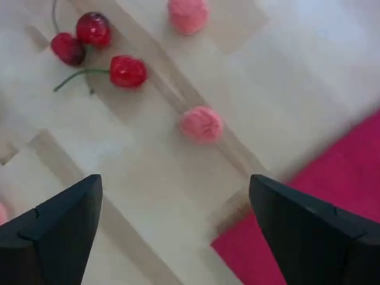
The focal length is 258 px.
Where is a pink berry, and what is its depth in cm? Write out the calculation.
Position in the image: (202, 125)
Opposite edges: (188, 111), (218, 141)
Span in the image = √((218 - 188)² + (141 - 111)²) = 42 px
Actual span ≈ 2.9 cm
Depth = focal length · actual span / span in the image = 258 · 2.9 / 42 = 17.8 cm
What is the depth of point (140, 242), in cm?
18.9
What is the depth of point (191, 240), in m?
0.188
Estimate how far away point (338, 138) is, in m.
0.185
